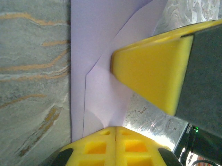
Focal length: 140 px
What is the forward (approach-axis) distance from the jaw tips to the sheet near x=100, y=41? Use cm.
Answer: 0.8 cm
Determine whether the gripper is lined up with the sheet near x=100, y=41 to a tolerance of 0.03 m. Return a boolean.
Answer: False
